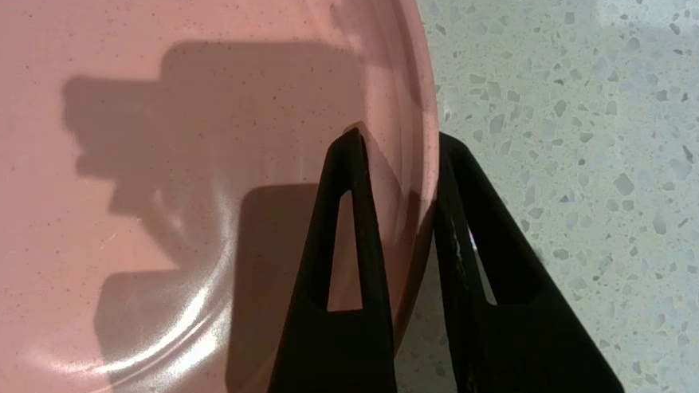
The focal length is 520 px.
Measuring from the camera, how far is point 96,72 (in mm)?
146

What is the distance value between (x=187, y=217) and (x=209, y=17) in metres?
0.056

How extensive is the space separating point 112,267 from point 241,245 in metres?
0.037

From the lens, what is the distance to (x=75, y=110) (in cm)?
14.6

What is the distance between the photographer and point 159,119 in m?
0.144

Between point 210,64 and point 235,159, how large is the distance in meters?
0.027

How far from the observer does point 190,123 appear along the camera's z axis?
0.144m

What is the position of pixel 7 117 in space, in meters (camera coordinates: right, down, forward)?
(-0.097, -0.022, 0.147)

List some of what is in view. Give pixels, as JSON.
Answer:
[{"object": "speckled white countertop", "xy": [648, 127]}]

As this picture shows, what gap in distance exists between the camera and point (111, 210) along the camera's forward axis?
145 millimetres

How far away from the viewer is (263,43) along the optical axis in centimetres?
14.2

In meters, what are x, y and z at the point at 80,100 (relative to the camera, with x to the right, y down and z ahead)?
(-0.076, -0.027, 0.146)

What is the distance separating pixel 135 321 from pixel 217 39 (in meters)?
0.081

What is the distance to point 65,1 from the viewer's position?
14.5 centimetres

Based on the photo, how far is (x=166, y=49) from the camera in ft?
0.472
